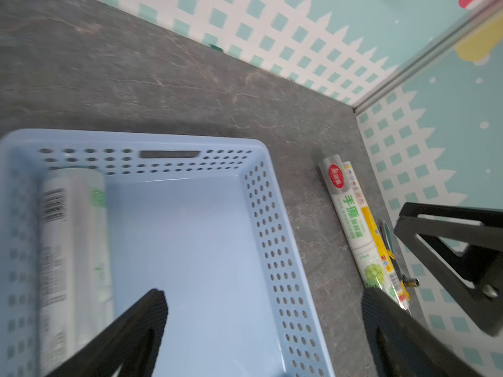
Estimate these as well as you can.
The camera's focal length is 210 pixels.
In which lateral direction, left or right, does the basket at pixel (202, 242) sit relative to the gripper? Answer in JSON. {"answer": "left"}
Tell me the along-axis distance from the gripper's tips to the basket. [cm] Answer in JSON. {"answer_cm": 16.0}
